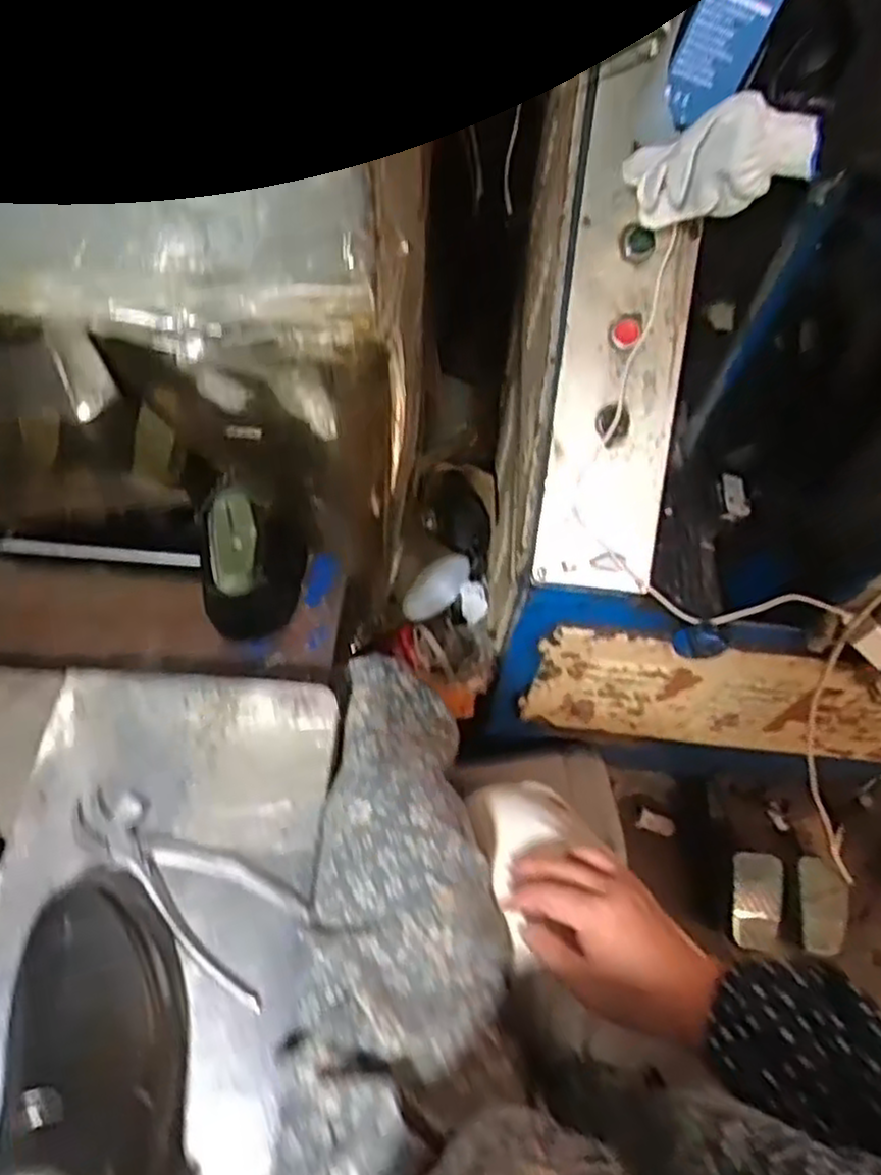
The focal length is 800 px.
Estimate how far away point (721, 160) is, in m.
0.613
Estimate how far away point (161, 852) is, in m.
0.562
